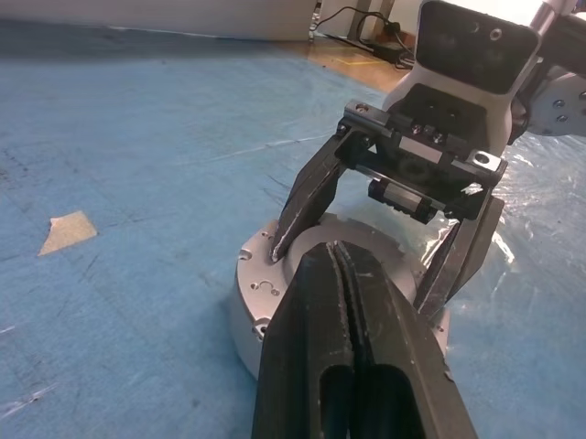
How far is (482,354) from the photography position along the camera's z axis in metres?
0.19

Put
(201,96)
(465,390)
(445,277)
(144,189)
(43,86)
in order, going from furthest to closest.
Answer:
(201,96), (43,86), (144,189), (465,390), (445,277)

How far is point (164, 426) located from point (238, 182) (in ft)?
0.58

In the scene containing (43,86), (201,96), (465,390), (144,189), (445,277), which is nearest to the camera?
(445,277)

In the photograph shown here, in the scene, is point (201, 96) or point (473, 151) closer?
point (473, 151)

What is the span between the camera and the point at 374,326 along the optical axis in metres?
0.06

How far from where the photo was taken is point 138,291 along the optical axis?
0.552 feet

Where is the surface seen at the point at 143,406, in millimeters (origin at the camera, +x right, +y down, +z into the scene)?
(-55, 67, 128)

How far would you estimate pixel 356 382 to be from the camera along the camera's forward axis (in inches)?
2.43

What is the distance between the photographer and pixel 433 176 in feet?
0.55

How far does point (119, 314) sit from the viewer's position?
15.6 centimetres

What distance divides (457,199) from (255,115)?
282 mm

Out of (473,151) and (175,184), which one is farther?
(175,184)

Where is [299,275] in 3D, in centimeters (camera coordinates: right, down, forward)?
(0.1, 1.2, 7.9)

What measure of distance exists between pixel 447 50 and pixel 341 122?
0.05 metres

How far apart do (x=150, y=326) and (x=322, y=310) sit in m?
0.12

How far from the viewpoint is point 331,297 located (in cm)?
7.0

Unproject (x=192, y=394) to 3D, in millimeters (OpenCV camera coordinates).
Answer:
(-39, 66, 136)

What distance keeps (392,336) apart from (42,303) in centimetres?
15.5

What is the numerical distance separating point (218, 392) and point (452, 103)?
0.16m

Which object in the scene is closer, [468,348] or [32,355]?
[32,355]

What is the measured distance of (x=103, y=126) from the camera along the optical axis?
0.30 m

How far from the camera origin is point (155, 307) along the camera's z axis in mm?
163
